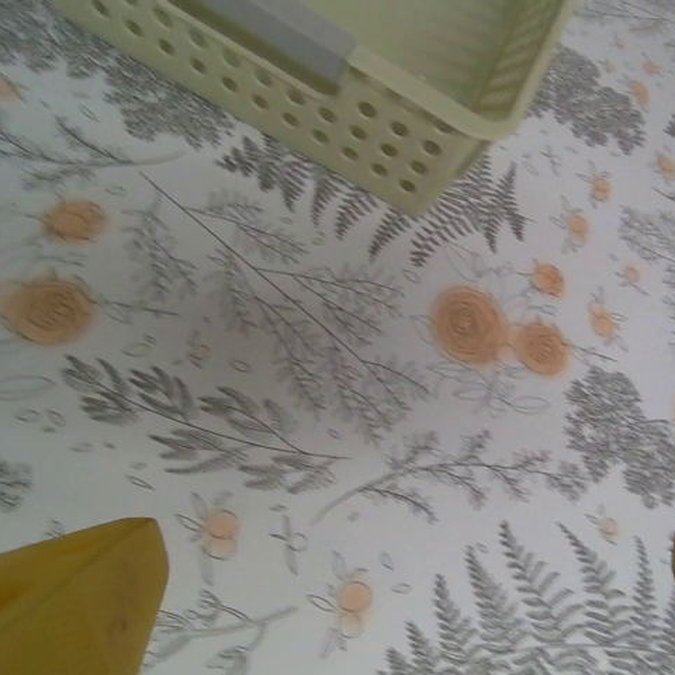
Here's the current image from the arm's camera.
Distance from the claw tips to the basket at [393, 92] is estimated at 16.1 centimetres.
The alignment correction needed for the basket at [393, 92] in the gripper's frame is 0.8 centimetres left and 6.6 centimetres up.
